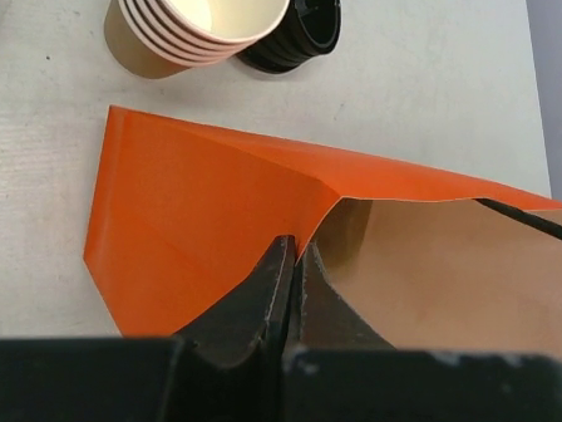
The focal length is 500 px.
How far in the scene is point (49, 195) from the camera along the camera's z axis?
1.158 ft

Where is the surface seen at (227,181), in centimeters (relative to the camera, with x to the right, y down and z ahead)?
(-2.0, -1.1, 18.7)

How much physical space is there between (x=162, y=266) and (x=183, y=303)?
0.094ft

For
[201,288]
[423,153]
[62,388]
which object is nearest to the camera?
[62,388]

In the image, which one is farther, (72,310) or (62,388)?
(72,310)

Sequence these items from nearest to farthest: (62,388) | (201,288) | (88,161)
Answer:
(62,388) < (201,288) < (88,161)

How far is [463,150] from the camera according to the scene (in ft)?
1.96

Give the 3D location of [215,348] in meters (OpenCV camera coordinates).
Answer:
(-0.009, 0.020, 0.072)

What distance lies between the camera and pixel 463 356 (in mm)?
32

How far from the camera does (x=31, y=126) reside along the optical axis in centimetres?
34.9

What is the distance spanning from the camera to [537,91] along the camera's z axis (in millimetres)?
699

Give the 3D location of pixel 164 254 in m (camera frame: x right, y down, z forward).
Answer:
(-0.053, 0.020, 0.231)

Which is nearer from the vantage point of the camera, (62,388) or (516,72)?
(62,388)

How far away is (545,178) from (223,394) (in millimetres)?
763

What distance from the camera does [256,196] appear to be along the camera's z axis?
169 millimetres

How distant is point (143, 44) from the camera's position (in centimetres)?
31.0

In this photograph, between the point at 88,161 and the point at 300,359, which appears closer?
the point at 300,359

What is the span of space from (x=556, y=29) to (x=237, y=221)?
2.461ft

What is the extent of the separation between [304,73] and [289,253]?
37.3 centimetres

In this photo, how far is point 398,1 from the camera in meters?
0.55

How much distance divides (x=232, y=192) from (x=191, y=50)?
13.3cm

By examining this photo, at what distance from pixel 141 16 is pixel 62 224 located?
0.16 m

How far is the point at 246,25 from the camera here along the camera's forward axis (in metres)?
0.31
